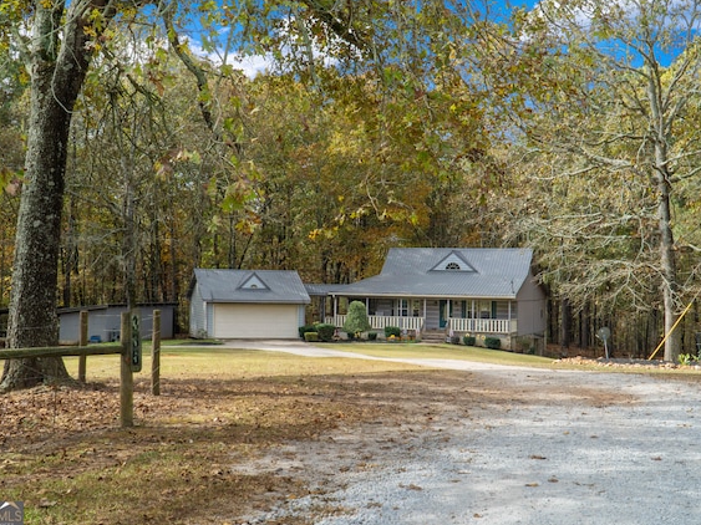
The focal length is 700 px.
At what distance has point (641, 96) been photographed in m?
24.3

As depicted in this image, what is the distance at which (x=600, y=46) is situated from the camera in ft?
69.2

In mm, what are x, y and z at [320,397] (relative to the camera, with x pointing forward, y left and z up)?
(11138, 474, -2141)

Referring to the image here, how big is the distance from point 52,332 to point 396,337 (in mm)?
26953

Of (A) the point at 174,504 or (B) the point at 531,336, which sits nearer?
(A) the point at 174,504

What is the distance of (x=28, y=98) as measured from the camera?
48.4ft

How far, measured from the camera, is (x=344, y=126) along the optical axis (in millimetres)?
24932

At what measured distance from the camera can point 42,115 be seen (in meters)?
10.5

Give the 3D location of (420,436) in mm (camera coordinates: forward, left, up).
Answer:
(8277, -819, -2042)

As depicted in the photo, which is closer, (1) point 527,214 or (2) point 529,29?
(2) point 529,29

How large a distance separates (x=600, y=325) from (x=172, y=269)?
31.6 meters

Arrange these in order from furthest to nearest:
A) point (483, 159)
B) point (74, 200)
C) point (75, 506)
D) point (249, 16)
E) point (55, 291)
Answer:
point (74, 200)
point (55, 291)
point (483, 159)
point (249, 16)
point (75, 506)

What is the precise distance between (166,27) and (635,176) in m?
18.1

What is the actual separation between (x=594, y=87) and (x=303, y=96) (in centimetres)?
1353

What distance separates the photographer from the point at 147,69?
6917mm

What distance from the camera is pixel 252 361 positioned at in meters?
19.1

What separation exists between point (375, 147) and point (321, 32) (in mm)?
1803

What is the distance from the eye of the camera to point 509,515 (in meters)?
5.01

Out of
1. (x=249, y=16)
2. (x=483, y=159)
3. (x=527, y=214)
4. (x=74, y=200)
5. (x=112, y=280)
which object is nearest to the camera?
(x=249, y=16)

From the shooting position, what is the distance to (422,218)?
40.2 m

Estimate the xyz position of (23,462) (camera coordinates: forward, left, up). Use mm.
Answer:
(6385, 2989, -1824)

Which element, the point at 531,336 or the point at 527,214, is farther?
the point at 531,336

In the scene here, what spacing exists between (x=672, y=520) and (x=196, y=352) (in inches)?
794
